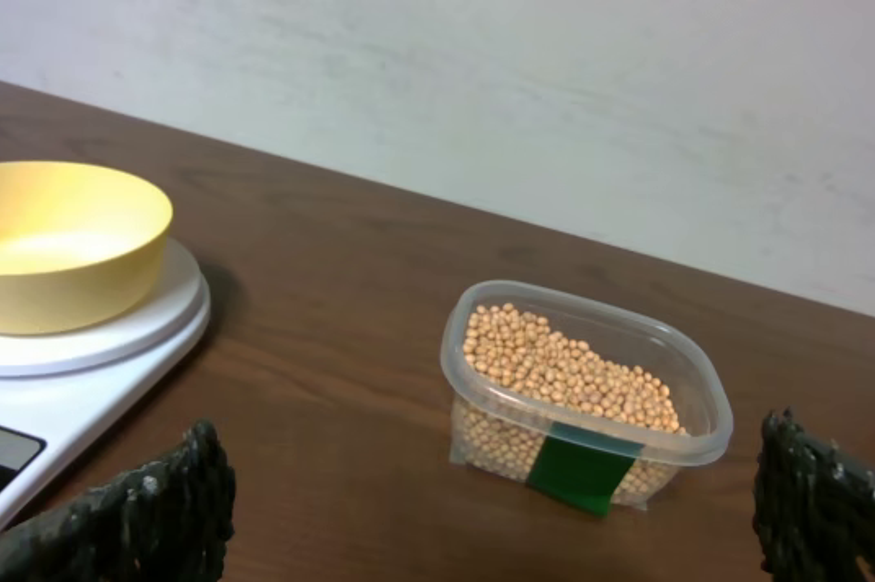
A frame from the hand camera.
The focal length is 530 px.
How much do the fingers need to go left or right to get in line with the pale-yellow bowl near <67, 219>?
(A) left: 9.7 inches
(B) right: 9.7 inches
A

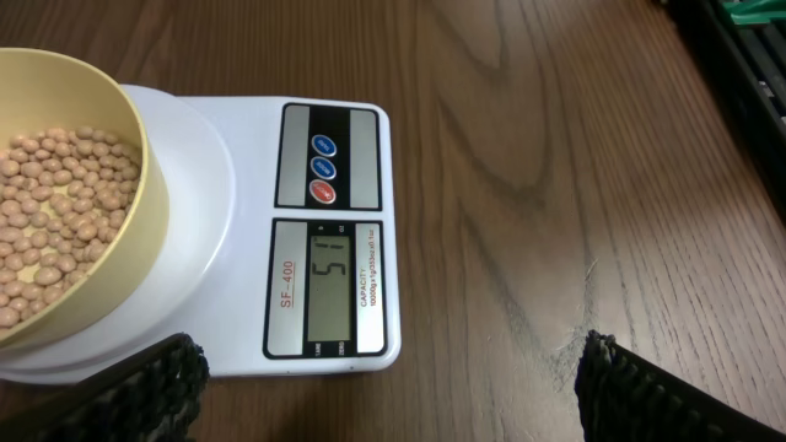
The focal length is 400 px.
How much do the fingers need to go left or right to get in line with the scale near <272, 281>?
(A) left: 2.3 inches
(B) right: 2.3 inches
A

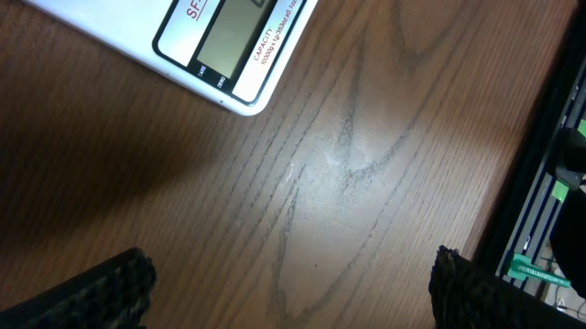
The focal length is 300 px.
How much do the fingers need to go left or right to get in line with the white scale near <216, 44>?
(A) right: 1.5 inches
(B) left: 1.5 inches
B

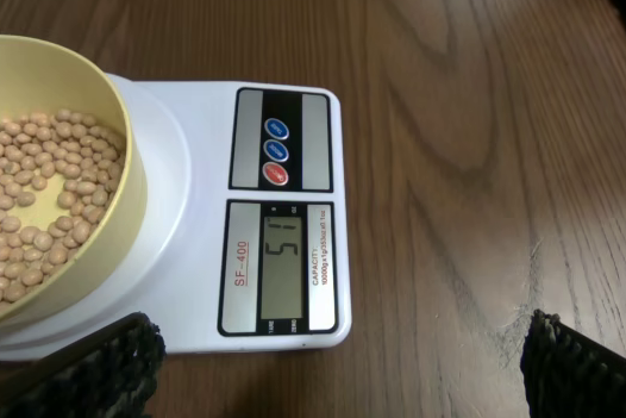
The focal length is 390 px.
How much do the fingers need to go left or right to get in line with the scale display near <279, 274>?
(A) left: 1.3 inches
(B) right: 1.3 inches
A

